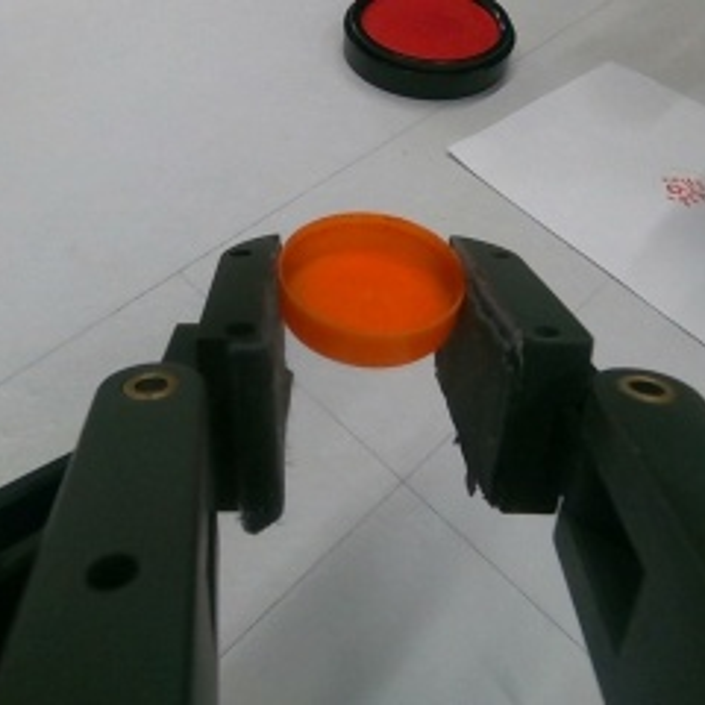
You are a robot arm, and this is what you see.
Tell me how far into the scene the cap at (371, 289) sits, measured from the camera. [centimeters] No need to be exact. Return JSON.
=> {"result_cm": 9}
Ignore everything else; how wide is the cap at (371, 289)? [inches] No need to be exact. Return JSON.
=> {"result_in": 1}
